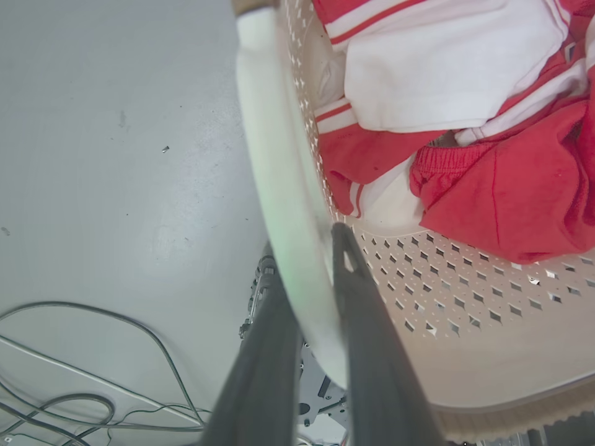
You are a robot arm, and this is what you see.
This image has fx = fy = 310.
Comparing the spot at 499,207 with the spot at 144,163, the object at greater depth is the spot at 144,163.
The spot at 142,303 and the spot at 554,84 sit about 0.571m from each other.
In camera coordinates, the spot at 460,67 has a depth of 0.209m.
